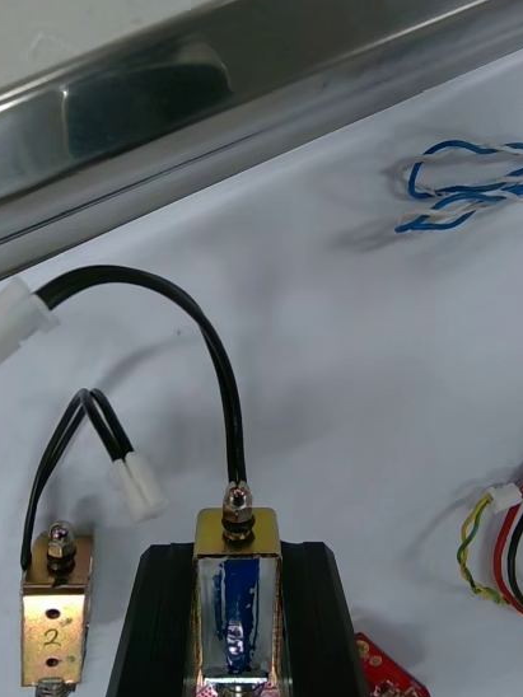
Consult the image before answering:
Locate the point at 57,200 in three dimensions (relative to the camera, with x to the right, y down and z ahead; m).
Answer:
(-0.028, -0.021, 0.067)

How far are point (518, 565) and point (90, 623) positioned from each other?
122mm

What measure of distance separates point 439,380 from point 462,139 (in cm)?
5.4

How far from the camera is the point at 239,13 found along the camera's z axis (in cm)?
5.9

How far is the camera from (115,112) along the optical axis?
0.199ft

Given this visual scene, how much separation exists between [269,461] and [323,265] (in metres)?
0.05

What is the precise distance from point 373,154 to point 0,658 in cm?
15.1

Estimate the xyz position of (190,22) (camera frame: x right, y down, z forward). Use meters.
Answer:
(-0.009, -0.040, 0.058)

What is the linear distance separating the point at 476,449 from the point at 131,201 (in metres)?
0.10

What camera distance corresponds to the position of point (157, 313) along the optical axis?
102 millimetres

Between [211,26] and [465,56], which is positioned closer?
[211,26]

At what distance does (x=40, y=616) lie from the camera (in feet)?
0.35

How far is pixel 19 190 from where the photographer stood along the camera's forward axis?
0.203ft

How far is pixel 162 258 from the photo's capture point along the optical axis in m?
0.10

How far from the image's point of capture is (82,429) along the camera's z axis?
0.11 meters

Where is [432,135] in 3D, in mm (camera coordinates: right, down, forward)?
(34, -43, 99)

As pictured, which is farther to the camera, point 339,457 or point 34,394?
point 339,457

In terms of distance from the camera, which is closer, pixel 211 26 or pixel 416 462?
pixel 211 26

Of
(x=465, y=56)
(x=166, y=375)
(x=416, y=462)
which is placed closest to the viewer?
(x=465, y=56)

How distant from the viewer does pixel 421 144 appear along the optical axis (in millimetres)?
99

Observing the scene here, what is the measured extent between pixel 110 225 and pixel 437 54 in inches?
2.45

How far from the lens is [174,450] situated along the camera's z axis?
0.376 ft

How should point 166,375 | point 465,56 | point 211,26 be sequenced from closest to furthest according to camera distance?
point 211,26, point 465,56, point 166,375
